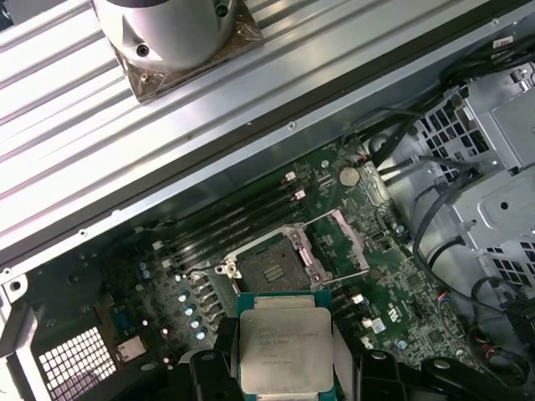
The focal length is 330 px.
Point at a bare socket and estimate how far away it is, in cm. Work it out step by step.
Position in the image: (272, 269)
Endpoints: (241, 287), (300, 258)
Size in pixels = sqrt((300 - 241)**2 + (287 - 258)**2) = 66 px
True size ~ 6.6 cm
Depth = focal length * true size / size in pixels = 330 * 6.6 / 66 = 33.0 cm
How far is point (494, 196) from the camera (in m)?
0.256
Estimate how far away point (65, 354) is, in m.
0.250
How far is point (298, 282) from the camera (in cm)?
33.1
